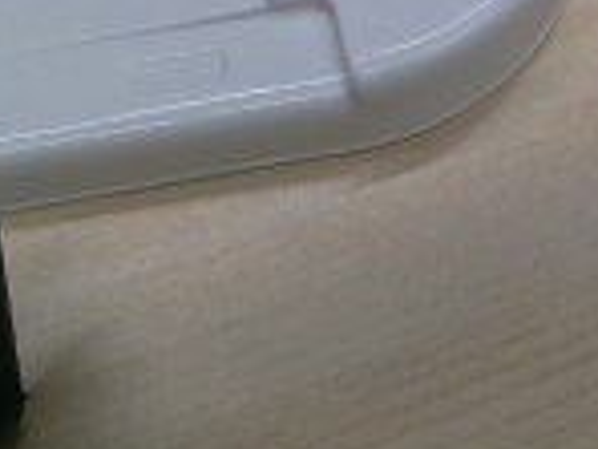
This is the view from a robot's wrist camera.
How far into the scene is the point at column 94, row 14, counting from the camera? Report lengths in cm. 11.4 centimetres.
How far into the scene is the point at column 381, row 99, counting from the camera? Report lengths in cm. 10.6 centimetres.
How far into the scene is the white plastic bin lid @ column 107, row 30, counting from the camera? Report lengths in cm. 11.2 centimetres.
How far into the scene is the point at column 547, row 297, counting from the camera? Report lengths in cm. 10.3 centimetres.
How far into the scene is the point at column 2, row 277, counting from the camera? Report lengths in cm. 8.6 centimetres.
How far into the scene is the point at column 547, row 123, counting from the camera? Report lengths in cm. 11.3 centimetres.
